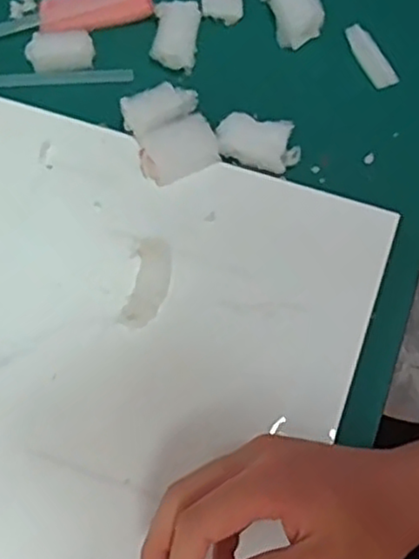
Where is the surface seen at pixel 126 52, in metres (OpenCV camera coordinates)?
(-0.056, -0.153, 0.467)

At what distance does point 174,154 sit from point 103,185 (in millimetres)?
50

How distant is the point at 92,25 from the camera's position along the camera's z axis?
0.468 m

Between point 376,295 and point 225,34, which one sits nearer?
point 376,295

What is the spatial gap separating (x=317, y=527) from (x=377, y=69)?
309 millimetres

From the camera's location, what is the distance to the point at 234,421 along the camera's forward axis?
0.406 m

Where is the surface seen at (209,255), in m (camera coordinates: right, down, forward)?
(0.000, -0.015, 0.425)

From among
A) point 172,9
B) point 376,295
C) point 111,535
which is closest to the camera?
point 111,535

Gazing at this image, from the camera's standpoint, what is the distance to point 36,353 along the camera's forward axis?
0.413m

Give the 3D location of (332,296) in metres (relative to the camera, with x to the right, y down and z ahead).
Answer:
(0.077, 0.011, 0.423)

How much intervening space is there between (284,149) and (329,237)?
65 mm

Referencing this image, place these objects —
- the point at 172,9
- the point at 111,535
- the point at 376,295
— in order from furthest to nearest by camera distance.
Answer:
the point at 172,9 > the point at 376,295 > the point at 111,535

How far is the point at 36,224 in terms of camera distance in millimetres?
436

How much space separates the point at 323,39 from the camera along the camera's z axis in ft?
1.541

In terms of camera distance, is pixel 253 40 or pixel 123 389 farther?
pixel 253 40

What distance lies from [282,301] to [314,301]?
0.064 feet

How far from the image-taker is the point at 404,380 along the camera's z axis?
1100 millimetres

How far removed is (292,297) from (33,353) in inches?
6.44

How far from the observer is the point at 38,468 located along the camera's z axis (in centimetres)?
39.2

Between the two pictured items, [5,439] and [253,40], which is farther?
[253,40]

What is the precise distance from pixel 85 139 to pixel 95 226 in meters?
0.060

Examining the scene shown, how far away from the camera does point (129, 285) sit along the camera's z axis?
0.421 metres

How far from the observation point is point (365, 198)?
0.437 meters
